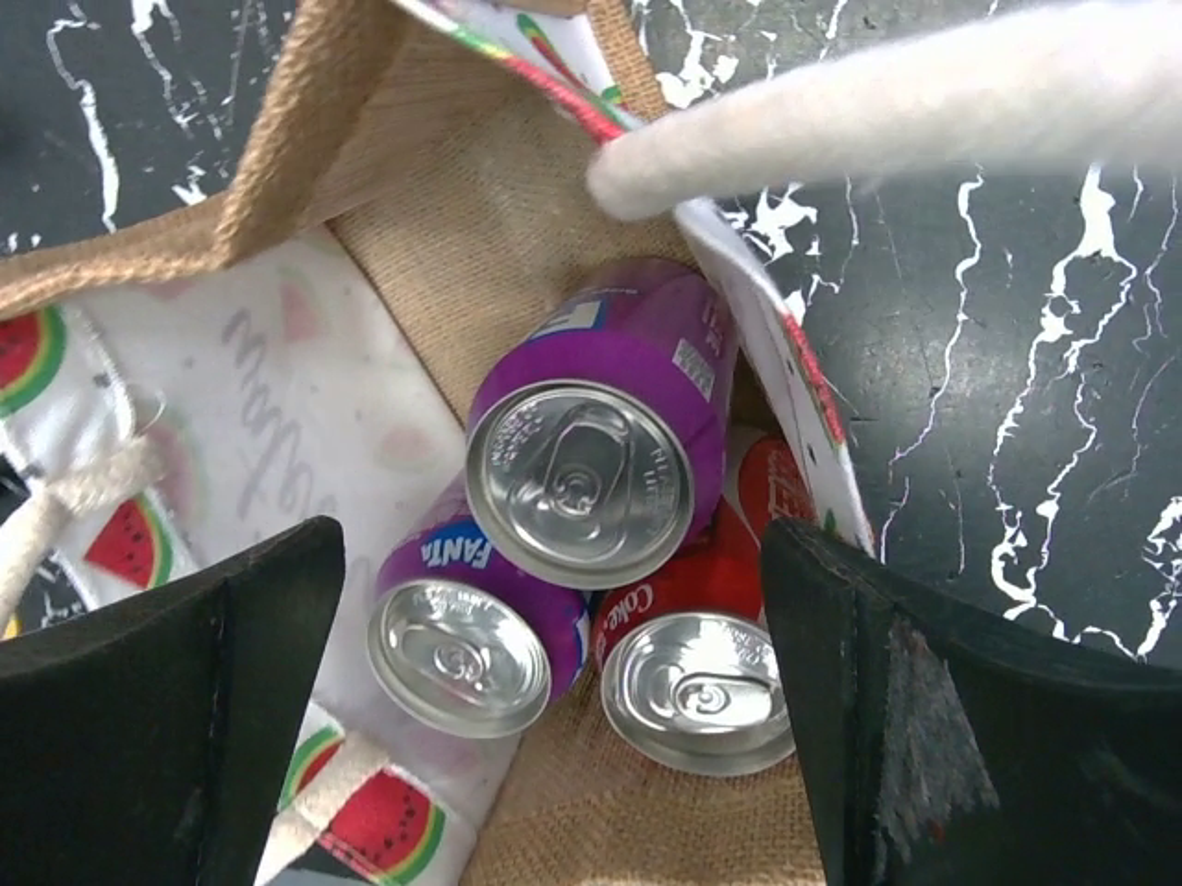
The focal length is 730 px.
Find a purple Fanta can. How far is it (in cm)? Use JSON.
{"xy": [597, 423], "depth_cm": 16.4}
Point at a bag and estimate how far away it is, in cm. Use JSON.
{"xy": [440, 167], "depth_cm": 25.0}
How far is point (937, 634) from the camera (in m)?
0.084
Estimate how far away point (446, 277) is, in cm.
27.0
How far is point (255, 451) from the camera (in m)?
0.206
